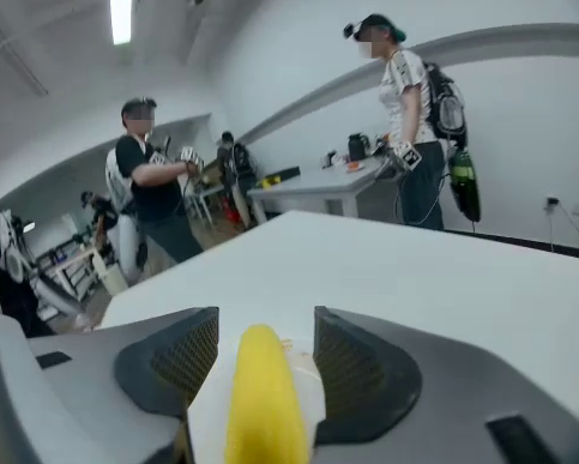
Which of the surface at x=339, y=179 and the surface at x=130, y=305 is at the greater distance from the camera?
the surface at x=339, y=179

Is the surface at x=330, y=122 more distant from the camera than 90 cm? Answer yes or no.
yes

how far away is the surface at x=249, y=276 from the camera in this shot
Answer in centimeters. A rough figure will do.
about 35 cm

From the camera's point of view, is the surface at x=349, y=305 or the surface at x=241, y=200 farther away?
the surface at x=241, y=200

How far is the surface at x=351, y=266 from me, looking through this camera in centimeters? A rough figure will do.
about 30 cm

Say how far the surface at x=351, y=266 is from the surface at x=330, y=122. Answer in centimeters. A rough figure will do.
about 177 cm

